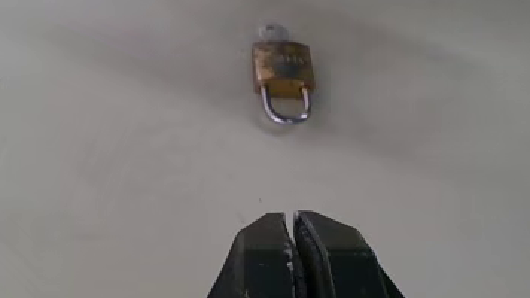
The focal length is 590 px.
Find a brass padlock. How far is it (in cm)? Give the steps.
Position in the image: (283, 66)
Endpoints: (255, 77), (313, 71)
Size in the image = sqrt((313 - 255)^2 + (77 - 71)^2) = 58 px
Actual size ≈ 2.3 cm
Distance = focal length * actual size / size in the image = 590 * 2.3 / 58 = 23.4 cm
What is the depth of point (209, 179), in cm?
19.9
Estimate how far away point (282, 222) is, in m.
0.09
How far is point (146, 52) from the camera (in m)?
0.23
